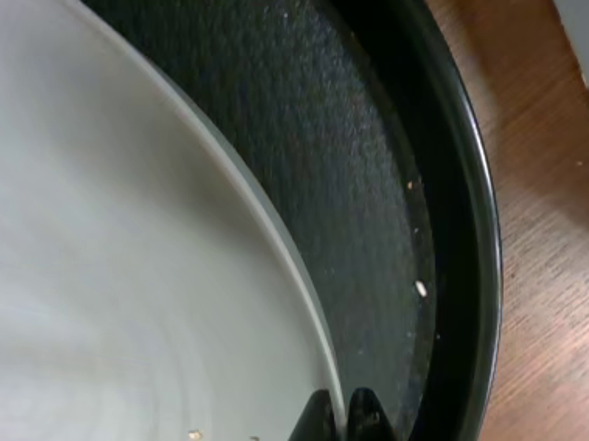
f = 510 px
The plate at (39, 269) and the round black tray at (334, 143) sit about 9.7 centimeters from each other.
Relative to the camera, the table at (566, 362) sits at a depth of 20.9 centimeters.
The range from the camera to the spot at (415, 185) is 17.4 centimeters.
The distance from the camera to the plate at (39, 269) comes out to 15.7 centimeters.
The estimated depth of the spot at (181, 44) from the camera is 15.2 centimeters.
The camera is separated from the round black tray at (334, 143) by 16.6 centimeters.
